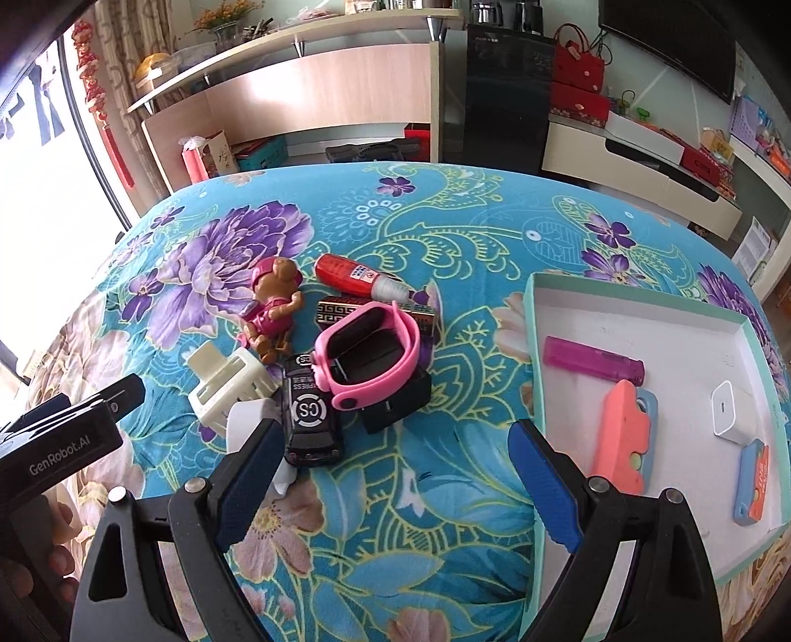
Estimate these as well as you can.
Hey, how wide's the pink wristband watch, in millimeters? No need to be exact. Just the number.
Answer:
61
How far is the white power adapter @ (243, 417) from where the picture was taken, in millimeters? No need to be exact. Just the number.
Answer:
131
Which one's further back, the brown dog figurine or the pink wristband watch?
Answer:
brown dog figurine
